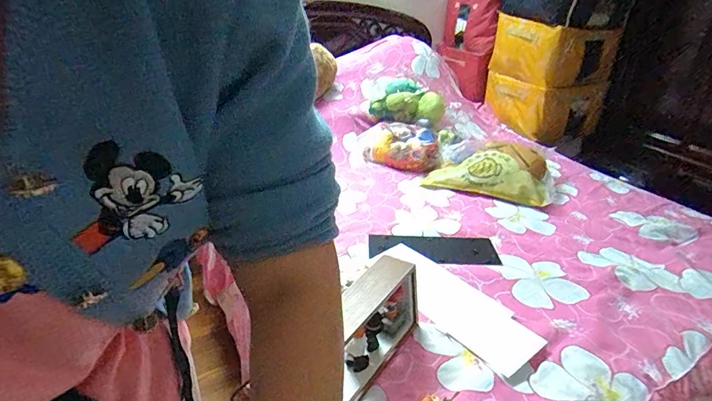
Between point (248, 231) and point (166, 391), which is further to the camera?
point (166, 391)

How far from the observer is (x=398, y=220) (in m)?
1.31

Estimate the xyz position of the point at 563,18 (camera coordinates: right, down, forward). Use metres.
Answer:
(0.932, -0.817, 1.865)

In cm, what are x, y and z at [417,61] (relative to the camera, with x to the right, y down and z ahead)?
(29.2, -65.6, 195.6)

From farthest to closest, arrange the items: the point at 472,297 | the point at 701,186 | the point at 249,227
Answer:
the point at 701,186 > the point at 472,297 > the point at 249,227

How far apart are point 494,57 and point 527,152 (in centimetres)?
83.2

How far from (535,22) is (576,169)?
0.73m

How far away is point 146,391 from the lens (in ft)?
1.30

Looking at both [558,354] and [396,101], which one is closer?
[558,354]

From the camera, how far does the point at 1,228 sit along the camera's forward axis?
0.601 ft

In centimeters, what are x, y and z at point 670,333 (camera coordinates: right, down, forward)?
(69.0, 29.2, 91.1)

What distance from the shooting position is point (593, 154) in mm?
2103

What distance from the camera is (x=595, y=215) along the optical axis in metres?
1.40

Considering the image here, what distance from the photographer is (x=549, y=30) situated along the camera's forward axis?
182.9 cm

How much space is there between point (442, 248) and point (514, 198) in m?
0.40

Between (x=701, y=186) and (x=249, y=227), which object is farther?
(x=701, y=186)

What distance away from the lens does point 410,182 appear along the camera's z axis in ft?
5.05

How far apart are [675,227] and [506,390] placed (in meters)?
0.91

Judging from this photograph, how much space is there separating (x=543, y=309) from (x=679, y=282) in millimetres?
430

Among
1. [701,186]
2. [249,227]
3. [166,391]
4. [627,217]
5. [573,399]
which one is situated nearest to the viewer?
[249,227]

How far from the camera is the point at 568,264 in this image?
1126 millimetres

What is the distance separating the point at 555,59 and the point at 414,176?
90.5 cm

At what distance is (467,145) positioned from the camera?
5.428 ft
